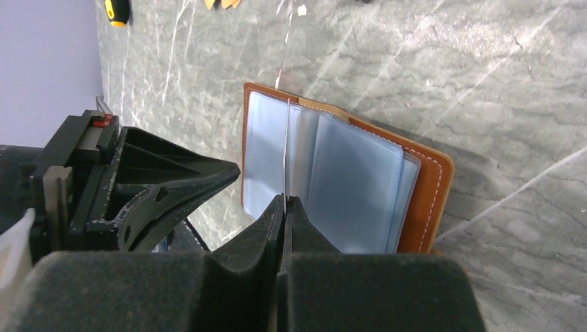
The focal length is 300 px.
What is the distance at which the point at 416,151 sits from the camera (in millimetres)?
127

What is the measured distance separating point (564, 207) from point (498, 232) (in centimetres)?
2.4

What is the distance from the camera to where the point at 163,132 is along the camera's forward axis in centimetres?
37.4

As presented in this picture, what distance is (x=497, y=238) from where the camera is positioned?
0.389ft

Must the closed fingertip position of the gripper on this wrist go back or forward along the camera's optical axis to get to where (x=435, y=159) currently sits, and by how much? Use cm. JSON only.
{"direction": "back", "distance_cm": 2.7}

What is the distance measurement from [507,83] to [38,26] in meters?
0.68

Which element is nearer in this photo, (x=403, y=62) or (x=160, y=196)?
(x=403, y=62)

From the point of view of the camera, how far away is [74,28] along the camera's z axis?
0.53 metres

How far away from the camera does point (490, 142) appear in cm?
11.4

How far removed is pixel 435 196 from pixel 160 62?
1.085 feet

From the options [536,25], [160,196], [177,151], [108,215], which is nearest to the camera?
[536,25]

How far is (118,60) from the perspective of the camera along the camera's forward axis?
461 millimetres

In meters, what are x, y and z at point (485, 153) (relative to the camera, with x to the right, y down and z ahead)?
(0.073, -0.004, 0.116)

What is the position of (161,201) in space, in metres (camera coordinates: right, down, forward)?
(-0.073, 0.020, 0.159)

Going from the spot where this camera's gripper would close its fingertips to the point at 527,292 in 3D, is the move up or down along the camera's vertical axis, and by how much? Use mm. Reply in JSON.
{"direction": "down", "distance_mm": 30}

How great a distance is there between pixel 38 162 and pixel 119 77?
0.43 meters

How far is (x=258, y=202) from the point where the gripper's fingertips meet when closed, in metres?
0.07

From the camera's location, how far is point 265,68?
8.08 inches

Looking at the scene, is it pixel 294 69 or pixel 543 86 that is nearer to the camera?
pixel 543 86

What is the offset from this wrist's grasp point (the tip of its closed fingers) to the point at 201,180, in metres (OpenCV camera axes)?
(-0.056, -0.009, 0.040)

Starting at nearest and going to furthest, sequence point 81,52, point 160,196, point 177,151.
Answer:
point 160,196 → point 177,151 → point 81,52

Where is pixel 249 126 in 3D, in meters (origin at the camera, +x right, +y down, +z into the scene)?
(-0.034, -0.026, 0.206)

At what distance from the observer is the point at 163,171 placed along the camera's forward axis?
189 millimetres

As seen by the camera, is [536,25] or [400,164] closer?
[536,25]

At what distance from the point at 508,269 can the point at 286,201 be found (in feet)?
0.30

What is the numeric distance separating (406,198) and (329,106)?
6.5 cm

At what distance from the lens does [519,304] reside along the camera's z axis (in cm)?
11.7
